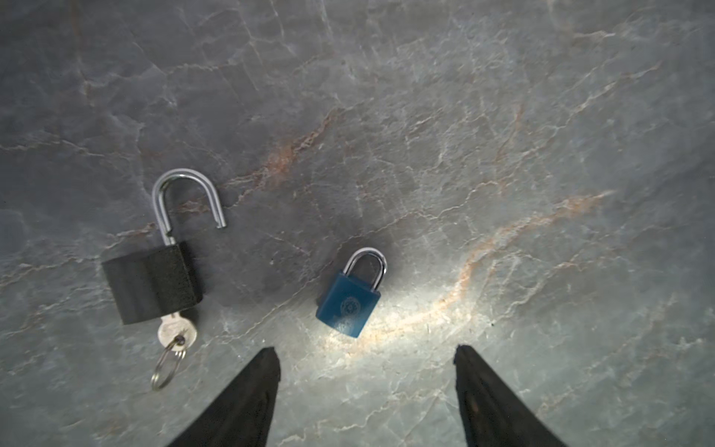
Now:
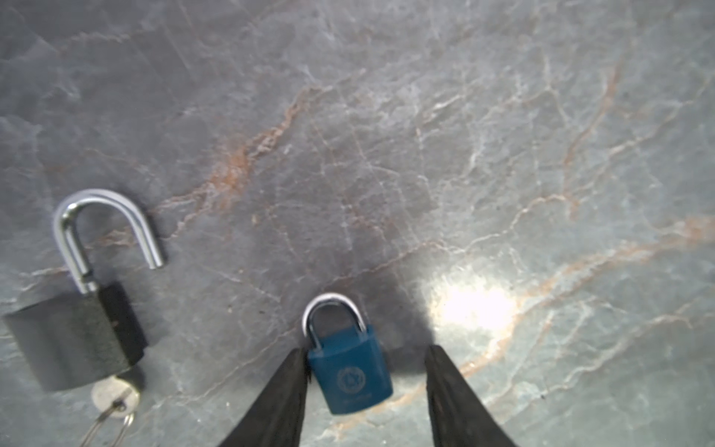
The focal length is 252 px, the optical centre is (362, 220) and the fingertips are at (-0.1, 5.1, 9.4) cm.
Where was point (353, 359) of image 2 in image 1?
[357, 291]
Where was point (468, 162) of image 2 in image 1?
[437, 158]
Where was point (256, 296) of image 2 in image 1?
[292, 251]
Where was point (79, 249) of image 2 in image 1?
[166, 212]
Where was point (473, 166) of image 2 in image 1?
[440, 161]
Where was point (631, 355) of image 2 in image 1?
[546, 291]
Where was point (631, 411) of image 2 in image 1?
[551, 333]
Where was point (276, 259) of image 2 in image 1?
[308, 223]
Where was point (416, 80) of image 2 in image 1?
[405, 106]
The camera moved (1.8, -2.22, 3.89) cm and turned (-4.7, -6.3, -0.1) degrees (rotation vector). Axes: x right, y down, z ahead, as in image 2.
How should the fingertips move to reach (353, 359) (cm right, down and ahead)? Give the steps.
In image 1: (357, 291)
Lens distortion: small
Without the rotation = (357, 291) rotated by (4.7, 6.3, 0.1) degrees = (385, 269)
Disparity in y = 269 - 359 = -90 px
Pixels from centre = 269 - 220 = 49 px
Depth = (focal length * move down - pixels from centre * move ahead) / disparity = (252 * (-2.22) - 49 * 3.89) / (-90) = (-559.44 - 190.61) / (-90) = -750.05 / (-90) = 8.3 cm
Right of the camera: about -0.3 cm
Down from the camera: about 4.3 cm
Offset = (right, down, depth) - fingertips = (-0.3, 4.3, 8.3) - (-0.1, 5.1, 9.4) = (-0.2, -0.8, -1.1) cm
Would the fingertips close on that exact spot? maybe
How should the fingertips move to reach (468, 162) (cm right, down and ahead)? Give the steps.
In image 1: (437, 158)
Lens distortion: small, but non-square pixels can throw off triangulation
Depth: about 8.4 cm
Right of the camera = (x - centre x) * depth / focal length = (468 - 362) * 8.4 / 252 = 3.5 cm
Down from the camera = (y - centre y) * depth / focal length = (162 - 220) * 8.4 / 252 = -1.9 cm
Offset = (right, down, depth) - fingertips = (3.5, -1.9, 8.4) - (-0.1, 5.1, 9.4) = (3.6, -7.0, -1.0) cm
Would the fingertips close on that exact spot? no
